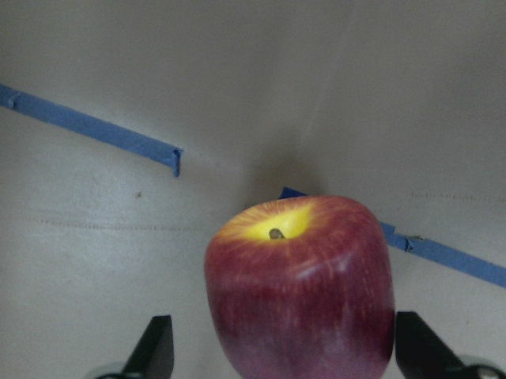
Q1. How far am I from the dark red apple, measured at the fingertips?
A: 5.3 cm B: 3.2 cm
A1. A

